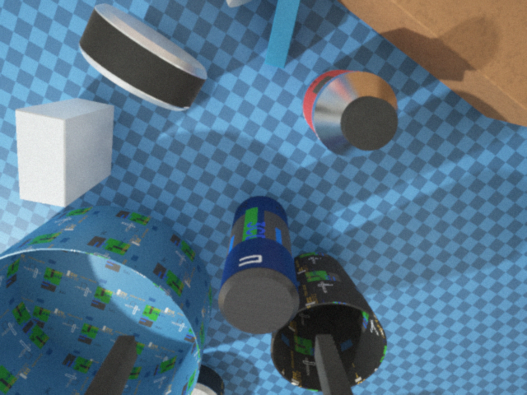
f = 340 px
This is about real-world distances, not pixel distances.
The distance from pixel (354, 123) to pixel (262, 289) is 115 mm.
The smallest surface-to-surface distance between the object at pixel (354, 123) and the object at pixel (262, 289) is 76 mm.
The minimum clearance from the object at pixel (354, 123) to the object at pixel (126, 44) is 79 mm.
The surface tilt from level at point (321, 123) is 57°.
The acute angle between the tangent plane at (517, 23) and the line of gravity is 90°.
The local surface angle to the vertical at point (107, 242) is 0°.
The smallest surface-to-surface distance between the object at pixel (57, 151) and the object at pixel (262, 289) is 124 mm.
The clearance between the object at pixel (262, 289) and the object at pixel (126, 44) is 99 mm.
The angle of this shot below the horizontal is 69°.
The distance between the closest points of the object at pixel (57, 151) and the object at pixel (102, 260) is 33 mm.
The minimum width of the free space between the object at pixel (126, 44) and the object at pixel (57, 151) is 40 mm.
